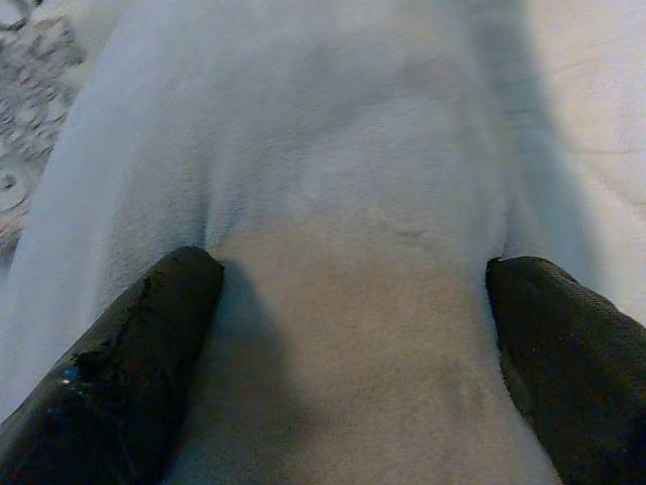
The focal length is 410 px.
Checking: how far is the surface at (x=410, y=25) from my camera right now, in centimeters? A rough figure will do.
Roughly 12 cm
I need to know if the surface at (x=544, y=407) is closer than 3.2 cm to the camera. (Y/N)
N
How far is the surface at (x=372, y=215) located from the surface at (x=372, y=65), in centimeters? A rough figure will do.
Roughly 4 cm
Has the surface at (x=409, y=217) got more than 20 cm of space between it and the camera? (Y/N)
N
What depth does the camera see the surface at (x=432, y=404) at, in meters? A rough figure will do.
Roughly 0.08 m
